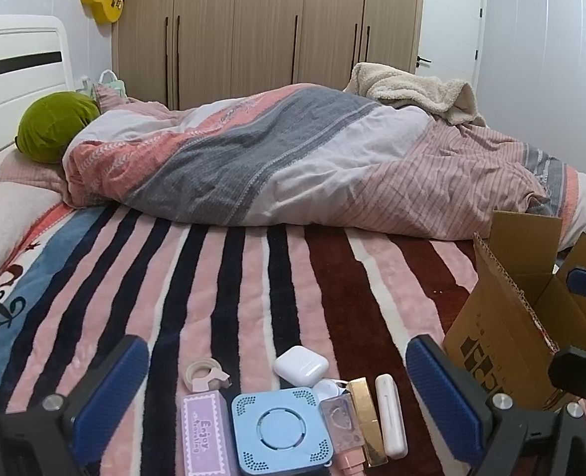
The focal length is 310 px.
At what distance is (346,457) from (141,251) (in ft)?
1.316

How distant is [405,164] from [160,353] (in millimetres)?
484

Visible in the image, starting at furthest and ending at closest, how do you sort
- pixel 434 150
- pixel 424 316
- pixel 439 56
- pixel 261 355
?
pixel 439 56
pixel 434 150
pixel 424 316
pixel 261 355

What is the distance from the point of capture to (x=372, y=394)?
0.269 m

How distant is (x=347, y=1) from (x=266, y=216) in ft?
6.224

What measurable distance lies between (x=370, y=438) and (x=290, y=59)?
6.685 ft

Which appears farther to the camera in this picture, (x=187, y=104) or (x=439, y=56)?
(x=439, y=56)

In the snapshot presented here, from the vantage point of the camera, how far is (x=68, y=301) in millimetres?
321

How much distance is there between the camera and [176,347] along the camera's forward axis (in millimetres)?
301

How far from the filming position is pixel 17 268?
1.131 ft

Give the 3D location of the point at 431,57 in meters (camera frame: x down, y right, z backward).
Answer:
(-1.660, 1.288, -2.243)

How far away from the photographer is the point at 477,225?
0.491 m

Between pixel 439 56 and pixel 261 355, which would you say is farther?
pixel 439 56

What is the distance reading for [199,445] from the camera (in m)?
0.195

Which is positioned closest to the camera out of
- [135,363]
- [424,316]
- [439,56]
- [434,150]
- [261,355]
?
[135,363]

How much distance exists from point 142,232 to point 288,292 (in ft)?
0.938

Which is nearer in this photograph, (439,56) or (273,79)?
(273,79)

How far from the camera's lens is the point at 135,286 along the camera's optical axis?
36.9cm

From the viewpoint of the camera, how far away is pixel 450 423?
0.228 feet

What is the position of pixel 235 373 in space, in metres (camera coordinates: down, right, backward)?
(0.138, -0.058, -0.286)

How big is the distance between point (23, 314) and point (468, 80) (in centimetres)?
341.1

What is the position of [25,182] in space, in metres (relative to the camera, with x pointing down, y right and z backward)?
(-0.129, -0.583, -0.469)

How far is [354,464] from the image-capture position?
0.201 metres
